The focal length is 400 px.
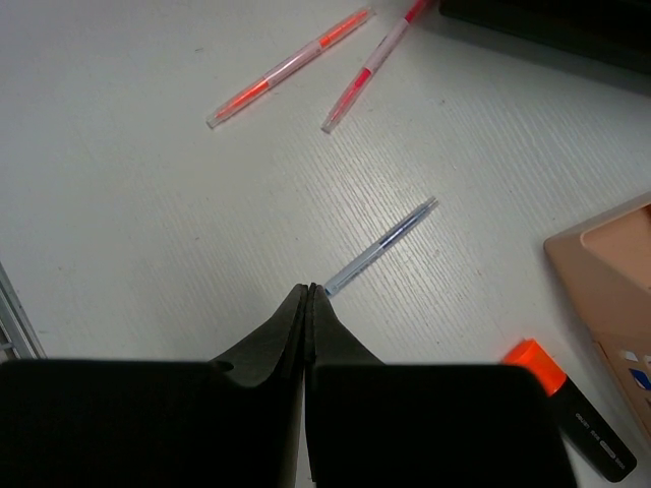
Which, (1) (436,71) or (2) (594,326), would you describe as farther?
(1) (436,71)

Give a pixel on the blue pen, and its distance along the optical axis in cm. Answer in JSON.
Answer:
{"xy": [381, 244], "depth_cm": 28.1}

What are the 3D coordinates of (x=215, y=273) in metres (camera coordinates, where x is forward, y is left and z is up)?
(0.284, 0.079, -0.017)

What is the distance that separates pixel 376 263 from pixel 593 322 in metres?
0.15

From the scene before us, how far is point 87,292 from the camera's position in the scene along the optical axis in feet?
0.93

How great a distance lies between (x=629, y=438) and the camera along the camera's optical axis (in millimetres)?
269

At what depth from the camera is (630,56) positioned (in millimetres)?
271

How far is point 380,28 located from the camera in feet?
0.98

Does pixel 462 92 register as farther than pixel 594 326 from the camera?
Yes

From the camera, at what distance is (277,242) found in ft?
0.94

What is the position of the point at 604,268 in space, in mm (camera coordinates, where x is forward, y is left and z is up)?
(231, -163, -11)

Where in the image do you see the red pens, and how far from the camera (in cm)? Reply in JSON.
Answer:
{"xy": [290, 66], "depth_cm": 29.6}

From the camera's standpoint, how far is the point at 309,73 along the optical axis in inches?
11.70

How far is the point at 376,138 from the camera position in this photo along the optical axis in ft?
0.96

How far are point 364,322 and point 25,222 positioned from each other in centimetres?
25.8

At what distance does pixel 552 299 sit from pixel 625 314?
0.05 m

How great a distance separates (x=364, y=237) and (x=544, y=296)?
0.439 feet

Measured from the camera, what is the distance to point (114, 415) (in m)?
0.03

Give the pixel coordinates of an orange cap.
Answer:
[536, 364]
